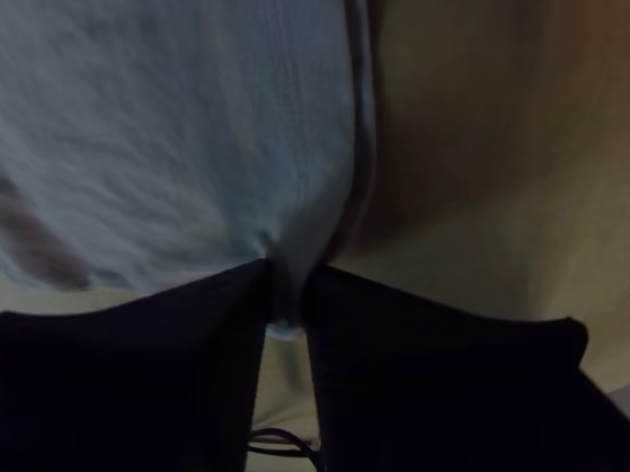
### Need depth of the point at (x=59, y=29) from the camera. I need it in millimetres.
Approx. 76 mm.

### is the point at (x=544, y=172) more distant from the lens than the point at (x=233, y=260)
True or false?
False.

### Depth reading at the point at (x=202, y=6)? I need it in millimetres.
Approx. 75 mm.

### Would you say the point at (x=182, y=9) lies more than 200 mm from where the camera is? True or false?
False.

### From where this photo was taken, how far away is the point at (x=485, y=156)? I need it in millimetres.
Approx. 100 mm.

